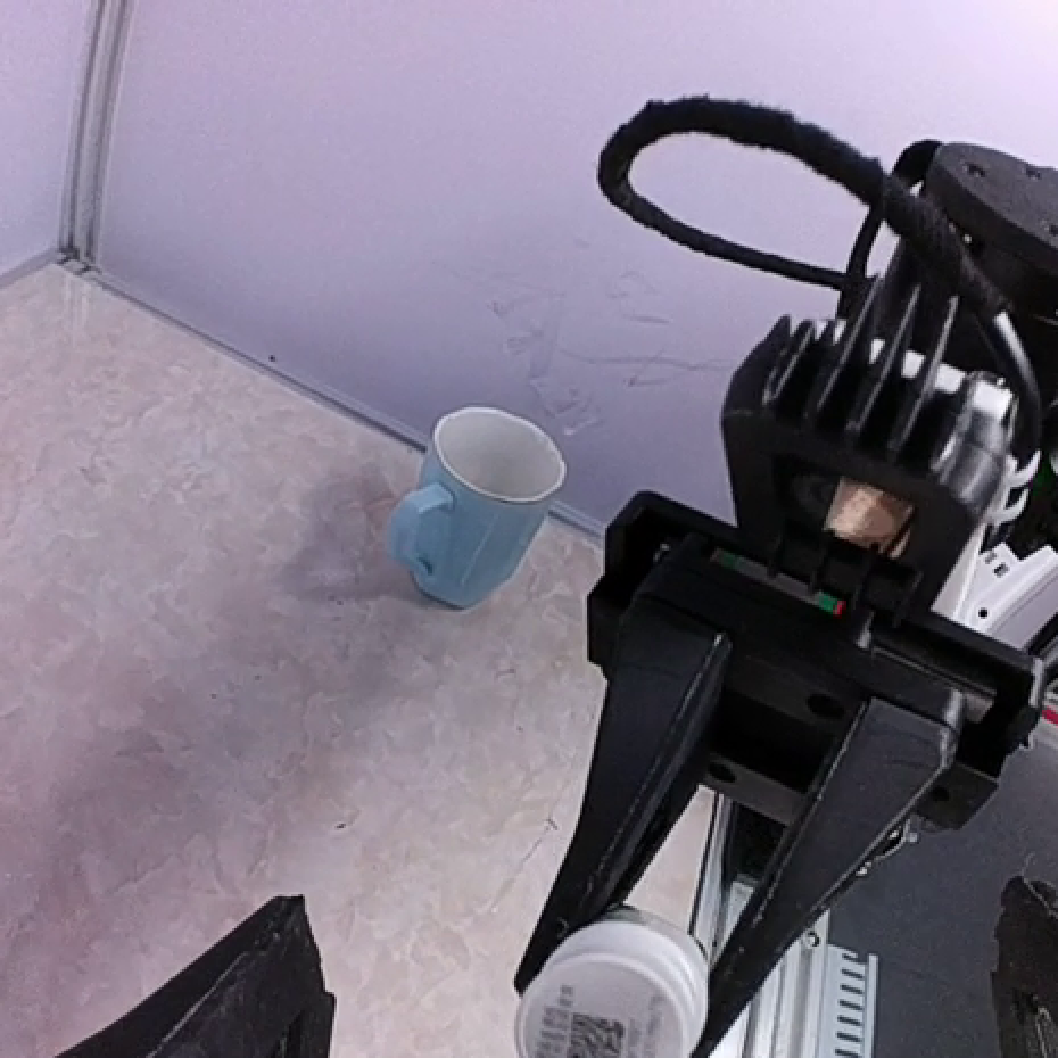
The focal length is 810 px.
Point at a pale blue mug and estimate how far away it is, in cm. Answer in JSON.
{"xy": [488, 506], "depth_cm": 43.9}
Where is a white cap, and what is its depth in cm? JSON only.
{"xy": [613, 1013], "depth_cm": 9.9}
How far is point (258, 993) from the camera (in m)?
0.07
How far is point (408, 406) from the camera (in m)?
0.68
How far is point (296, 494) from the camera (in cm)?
52.2
